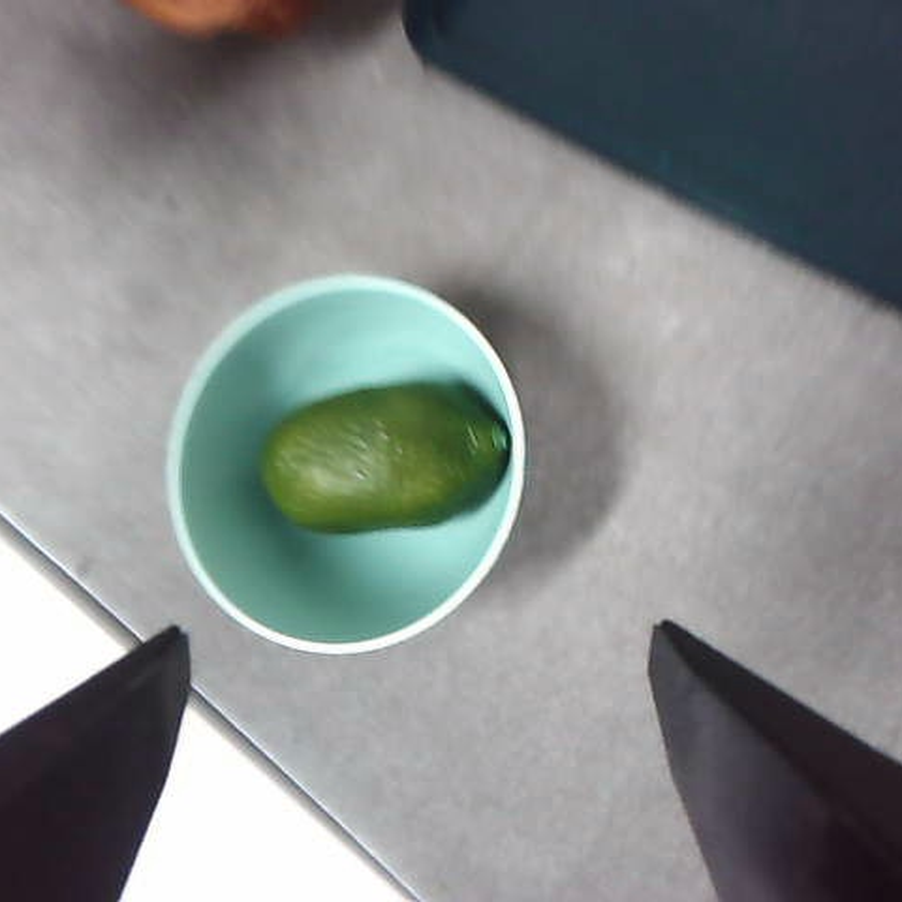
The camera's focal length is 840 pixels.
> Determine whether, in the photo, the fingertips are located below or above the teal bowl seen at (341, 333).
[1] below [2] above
[1]
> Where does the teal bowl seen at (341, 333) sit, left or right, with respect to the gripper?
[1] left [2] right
[1]
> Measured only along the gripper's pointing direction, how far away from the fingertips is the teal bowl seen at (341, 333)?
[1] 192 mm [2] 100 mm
[1]
